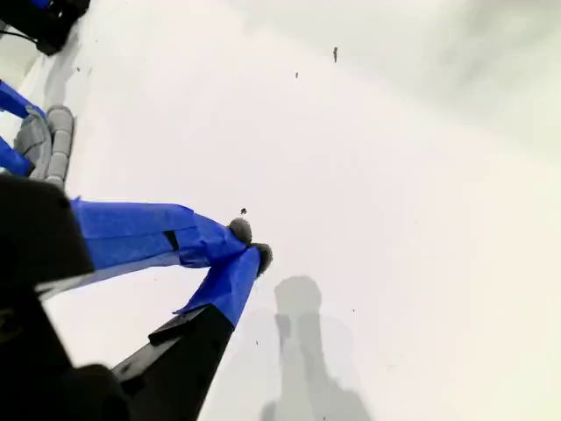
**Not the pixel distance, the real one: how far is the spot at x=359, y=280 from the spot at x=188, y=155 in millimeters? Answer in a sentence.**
The distance from the spot at x=359, y=280 to the spot at x=188, y=155 is 149 mm.

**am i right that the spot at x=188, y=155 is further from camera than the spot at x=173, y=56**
No.

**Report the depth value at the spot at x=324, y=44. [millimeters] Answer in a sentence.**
The camera is separated from the spot at x=324, y=44 by 203 mm.

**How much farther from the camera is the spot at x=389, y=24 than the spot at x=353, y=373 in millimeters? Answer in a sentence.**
The additional distance from the camera to the spot at x=389, y=24, beyond the spot at x=353, y=373, is 43 mm.

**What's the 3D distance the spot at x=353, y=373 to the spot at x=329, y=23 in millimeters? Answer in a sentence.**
Going straight from the spot at x=353, y=373 to the spot at x=329, y=23 covers 168 mm.

